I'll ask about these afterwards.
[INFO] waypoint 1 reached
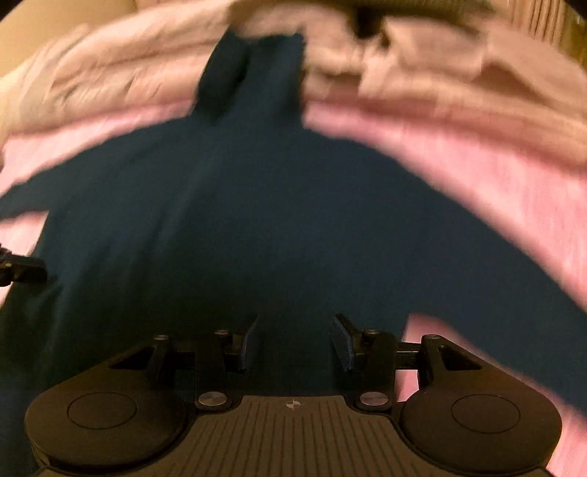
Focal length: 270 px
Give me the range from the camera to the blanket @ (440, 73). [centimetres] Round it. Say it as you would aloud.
Thirty centimetres

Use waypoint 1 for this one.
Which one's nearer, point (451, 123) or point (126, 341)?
Point (126, 341)

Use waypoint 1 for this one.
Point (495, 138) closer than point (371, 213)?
Nope

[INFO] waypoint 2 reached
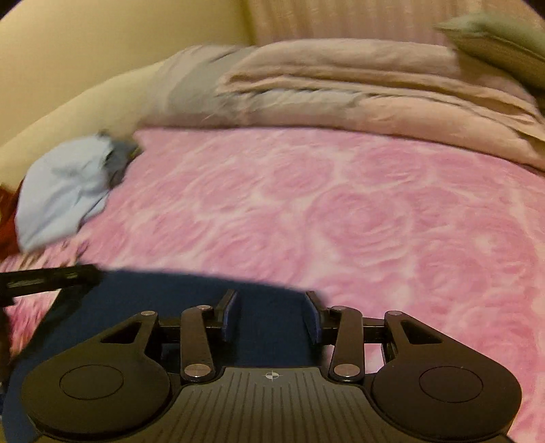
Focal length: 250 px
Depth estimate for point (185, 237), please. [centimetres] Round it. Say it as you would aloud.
Twenty-nine centimetres

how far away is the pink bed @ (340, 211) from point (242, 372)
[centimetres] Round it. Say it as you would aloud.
Twenty-five centimetres

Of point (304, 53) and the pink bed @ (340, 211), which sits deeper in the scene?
Point (304, 53)

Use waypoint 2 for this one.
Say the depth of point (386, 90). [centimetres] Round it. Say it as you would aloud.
Thirty-eight centimetres

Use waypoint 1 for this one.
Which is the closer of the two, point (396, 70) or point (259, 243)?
Point (259, 243)

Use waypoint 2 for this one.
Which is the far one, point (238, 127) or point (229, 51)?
Point (229, 51)

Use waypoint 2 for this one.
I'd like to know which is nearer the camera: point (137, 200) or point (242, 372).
Point (242, 372)

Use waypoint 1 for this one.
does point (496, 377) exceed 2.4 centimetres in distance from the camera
Yep

